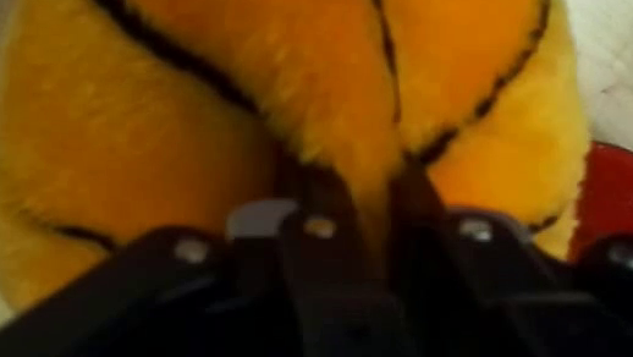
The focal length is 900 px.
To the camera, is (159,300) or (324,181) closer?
(159,300)

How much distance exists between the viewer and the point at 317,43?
152mm

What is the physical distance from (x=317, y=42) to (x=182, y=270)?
0.180ft

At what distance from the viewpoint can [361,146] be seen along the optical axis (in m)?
0.152

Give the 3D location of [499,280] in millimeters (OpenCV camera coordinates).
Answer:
(23, 13, 120)

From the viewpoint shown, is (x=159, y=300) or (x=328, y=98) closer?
(x=159, y=300)

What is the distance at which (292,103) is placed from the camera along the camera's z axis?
15.1cm

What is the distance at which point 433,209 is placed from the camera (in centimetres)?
14.1

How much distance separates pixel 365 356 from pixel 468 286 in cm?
2.6

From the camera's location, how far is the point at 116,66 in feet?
0.517

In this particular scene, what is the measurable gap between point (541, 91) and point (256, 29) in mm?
58

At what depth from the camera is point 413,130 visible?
0.160 m

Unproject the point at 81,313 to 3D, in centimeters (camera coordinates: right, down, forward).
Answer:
(-2.8, 1.6, 10.4)

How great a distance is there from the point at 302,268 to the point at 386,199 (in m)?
0.037

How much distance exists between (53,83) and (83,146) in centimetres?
1.3

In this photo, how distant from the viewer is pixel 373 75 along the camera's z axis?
15.5cm

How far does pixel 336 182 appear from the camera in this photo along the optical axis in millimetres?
147

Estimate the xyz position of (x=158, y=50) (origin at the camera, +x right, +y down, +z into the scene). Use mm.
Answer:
(-28, -23, 157)

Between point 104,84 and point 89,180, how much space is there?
0.68 inches

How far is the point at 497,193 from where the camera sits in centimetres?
16.9
